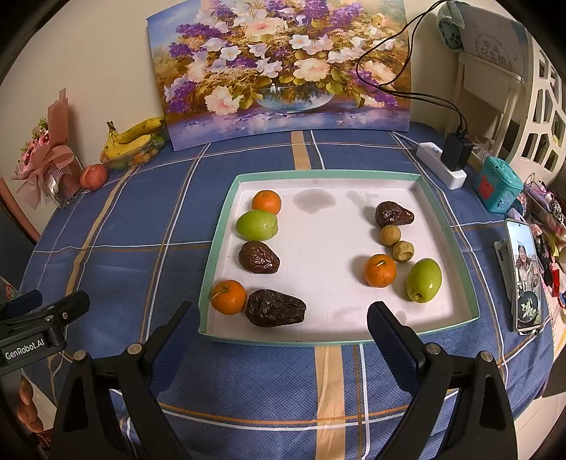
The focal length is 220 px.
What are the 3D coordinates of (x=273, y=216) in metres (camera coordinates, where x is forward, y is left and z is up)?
(0.247, 0.010, 0.030)

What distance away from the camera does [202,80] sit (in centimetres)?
34.8

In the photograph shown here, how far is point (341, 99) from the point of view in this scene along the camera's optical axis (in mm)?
382

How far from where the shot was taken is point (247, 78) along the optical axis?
1.160ft

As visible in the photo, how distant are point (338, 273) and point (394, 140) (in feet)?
1.183

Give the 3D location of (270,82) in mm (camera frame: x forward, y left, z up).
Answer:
(363, 23, 333)

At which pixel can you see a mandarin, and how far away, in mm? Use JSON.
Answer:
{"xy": [266, 202], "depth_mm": 264}

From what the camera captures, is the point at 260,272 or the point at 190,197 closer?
the point at 260,272

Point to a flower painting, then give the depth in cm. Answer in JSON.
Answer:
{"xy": [283, 71], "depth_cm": 34.5}

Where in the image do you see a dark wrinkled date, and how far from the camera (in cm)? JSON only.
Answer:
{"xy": [259, 258], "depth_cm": 22.0}

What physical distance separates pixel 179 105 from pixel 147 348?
0.509 meters

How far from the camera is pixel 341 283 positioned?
0.725ft

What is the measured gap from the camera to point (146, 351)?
6.2cm

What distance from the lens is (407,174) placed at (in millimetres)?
279

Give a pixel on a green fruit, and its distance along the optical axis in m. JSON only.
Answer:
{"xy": [256, 225], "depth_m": 0.241}

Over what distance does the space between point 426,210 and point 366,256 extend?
0.435 feet

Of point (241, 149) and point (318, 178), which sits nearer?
point (318, 178)

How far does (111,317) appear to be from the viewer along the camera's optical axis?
0.705ft

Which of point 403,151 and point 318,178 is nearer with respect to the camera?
point 318,178

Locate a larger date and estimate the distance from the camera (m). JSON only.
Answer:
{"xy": [275, 308], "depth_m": 0.187}

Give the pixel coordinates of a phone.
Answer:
(523,276)

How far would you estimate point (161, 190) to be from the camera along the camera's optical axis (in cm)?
35.8

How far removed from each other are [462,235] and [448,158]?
0.149 meters
